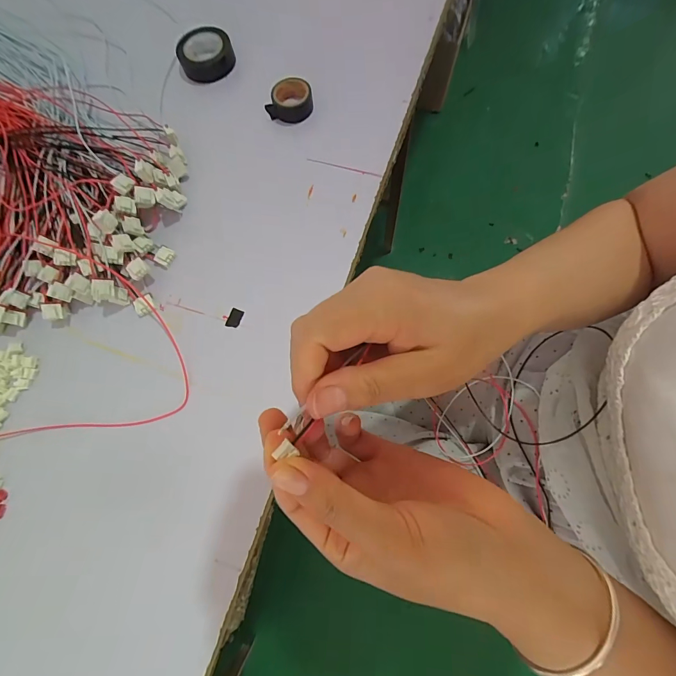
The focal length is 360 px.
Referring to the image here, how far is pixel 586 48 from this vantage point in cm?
147.6

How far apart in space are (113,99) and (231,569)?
1.687ft

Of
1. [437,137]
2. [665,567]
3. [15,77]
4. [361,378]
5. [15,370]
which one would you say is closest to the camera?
[361,378]

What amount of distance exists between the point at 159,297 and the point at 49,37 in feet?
1.34

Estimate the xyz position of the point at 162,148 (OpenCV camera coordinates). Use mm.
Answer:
(-185, -200, 381)

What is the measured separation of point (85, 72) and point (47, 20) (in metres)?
0.13

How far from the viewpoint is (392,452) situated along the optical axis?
227mm

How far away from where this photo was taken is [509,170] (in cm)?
161.8

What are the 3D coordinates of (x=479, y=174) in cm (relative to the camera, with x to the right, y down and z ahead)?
(62.5, -72.4, 160.0)

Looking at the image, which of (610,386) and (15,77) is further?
(15,77)

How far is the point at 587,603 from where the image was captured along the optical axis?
0.18 meters

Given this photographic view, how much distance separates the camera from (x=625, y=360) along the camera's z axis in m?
0.23

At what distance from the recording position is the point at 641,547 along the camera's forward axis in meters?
0.21

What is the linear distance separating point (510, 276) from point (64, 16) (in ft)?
2.11

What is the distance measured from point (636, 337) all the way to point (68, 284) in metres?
0.43

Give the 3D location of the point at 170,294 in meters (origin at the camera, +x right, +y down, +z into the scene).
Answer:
(-0.157, -0.041, 0.339)

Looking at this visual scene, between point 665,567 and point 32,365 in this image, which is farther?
point 32,365

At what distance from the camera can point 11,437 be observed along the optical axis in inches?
11.87

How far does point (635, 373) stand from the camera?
22.3 cm

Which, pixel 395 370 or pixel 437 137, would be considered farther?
pixel 437 137

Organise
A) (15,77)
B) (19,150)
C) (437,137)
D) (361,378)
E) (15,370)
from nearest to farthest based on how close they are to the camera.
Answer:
(361,378)
(15,370)
(19,150)
(15,77)
(437,137)

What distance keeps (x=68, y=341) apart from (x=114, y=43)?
0.39 metres

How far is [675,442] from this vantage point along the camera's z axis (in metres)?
0.20
